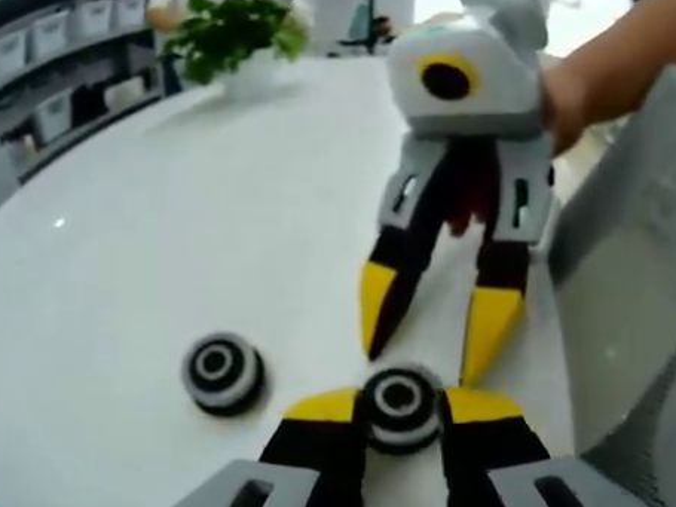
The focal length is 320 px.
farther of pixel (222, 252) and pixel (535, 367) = pixel (222, 252)
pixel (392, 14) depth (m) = 3.752
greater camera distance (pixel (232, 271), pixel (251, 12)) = pixel (251, 12)
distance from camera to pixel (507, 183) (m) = 0.132
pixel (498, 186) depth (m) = 0.150
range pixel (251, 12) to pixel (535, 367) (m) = 0.786
